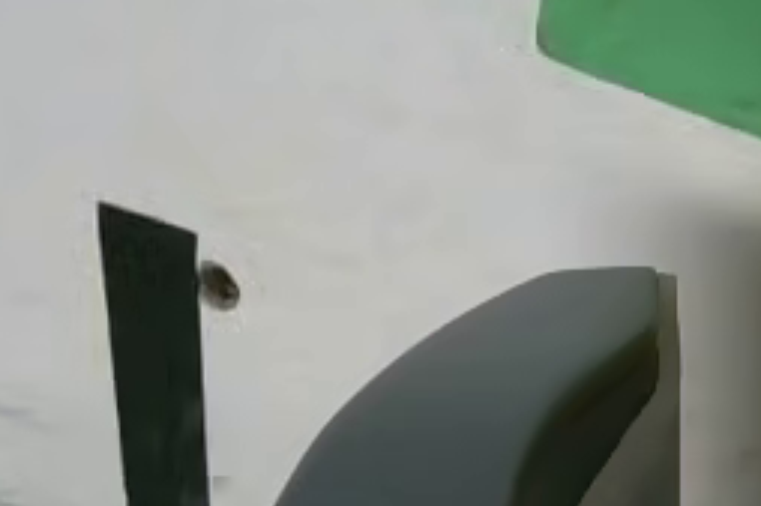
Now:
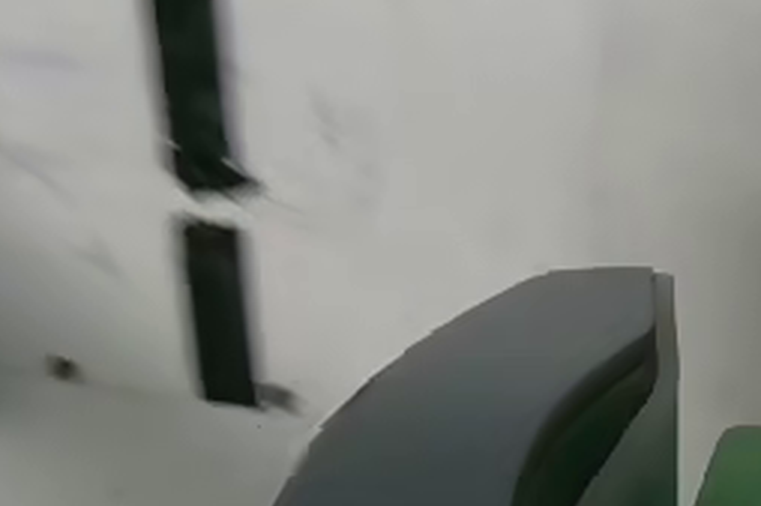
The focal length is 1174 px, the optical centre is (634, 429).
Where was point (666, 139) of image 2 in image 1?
out of view
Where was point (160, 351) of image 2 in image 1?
out of view
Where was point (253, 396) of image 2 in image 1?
out of view
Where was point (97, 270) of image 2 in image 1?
out of view
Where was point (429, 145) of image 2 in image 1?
out of view
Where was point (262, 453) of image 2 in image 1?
out of view
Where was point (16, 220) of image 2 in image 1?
out of view
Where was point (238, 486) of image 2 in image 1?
out of view
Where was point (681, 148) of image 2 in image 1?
out of view
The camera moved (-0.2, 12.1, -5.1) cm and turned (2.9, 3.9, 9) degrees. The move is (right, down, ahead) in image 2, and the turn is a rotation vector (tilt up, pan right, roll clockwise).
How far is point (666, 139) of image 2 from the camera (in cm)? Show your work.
In image 1: out of view, so can't triangulate
Depth by eye ≈ 27.4 cm
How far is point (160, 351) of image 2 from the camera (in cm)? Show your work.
In image 1: out of view, so can't triangulate
Depth by eye ≈ 32.4 cm
